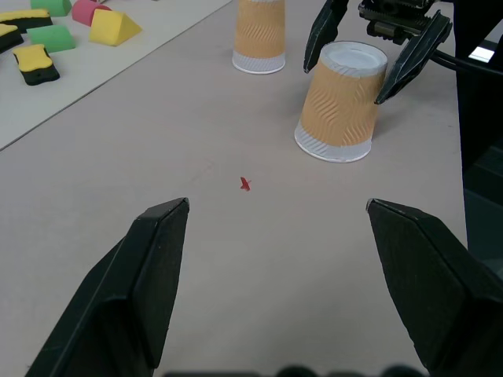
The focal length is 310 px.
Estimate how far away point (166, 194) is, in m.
0.256
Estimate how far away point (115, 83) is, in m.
0.369
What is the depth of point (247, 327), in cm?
18.2
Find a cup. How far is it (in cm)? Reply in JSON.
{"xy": [334, 129], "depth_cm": 28.0}
